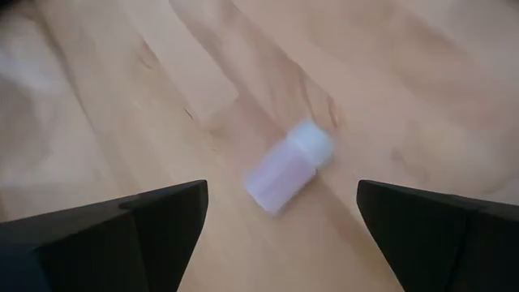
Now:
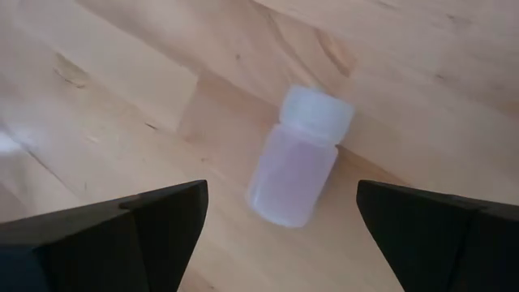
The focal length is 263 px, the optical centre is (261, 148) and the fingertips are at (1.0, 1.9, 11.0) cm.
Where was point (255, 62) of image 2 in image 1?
[282, 99]
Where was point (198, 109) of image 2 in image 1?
[228, 114]
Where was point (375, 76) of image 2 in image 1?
[353, 135]
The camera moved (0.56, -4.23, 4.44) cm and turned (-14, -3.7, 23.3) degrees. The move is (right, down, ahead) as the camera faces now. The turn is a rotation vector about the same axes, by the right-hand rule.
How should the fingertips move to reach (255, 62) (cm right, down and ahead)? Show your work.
In image 1: (282, 99)
Lens distortion: small
Without the rotation = (282, 99) rotated by (14, 3.7, -23.3) degrees = (265, 21)
Shift in y = 21 - 62 = -41 px
Pixels from centre = 21 - 148 = -127 px
Depth = (focal length · move down - pixels from centre · move ahead) / shift = (263 · (-4.23) - (-127) · 4.44) / (-41) = (-1112.49 - (-563.88)) / (-41) = -548.61 / (-41) = 13.4 cm
Right of the camera = (x - centre x) · depth / focal length = (255 - 261) · 13.4 / 263 = -0.3 cm
Down from the camera = (y - centre y) · depth / focal length = (62 - 148) · 13.4 / 263 = -4.4 cm
Offset = (right, down, depth) - fingertips = (-0.3, -4.4, 13.4) - (1.0, 1.9, 11.0) = (-1.3, -6.3, 2.4) cm
Between the fingers? no
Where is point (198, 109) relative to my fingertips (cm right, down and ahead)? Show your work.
In image 1: (228, 114)
Lens distortion: small
Without the rotation = (228, 114) rotated by (14, 3.7, -23.3) degrees = (219, 61)
Shift in y = 61 - 109 = -48 px
Pixels from centre = 61 - 148 = -87 px
Depth = (focal length · move down - pixels from centre · move ahead) / shift = (263 · (-4.23) - (-87) · 4.44) / (-48) = (-1112.49 - (-386.28)) / (-48) = -726.21 / (-48) = 15.1 cm
Right of the camera = (x - centre x) · depth / focal length = (198 - 261) · 15.1 / 263 = -3.6 cm
Down from the camera = (y - centre y) · depth / focal length = (109 - 148) · 15.1 / 263 = -2.2 cm
Offset = (right, down, depth) - fingertips = (-3.6, -2.2, 15.1) - (1.0, 1.9, 11.0) = (-4.6, -4.1, 4.1) cm
Between the fingers? no
